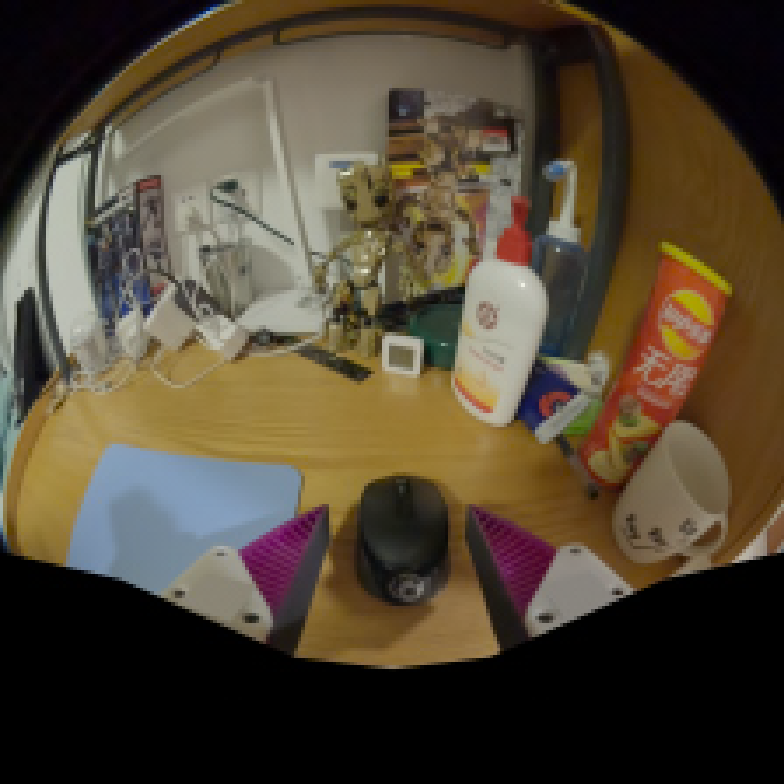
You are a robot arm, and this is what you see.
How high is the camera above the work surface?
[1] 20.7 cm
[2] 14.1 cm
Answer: 1
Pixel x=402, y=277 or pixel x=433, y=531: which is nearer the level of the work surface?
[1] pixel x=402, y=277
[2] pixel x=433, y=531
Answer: 2
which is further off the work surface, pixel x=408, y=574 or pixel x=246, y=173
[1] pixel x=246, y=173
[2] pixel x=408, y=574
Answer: 1
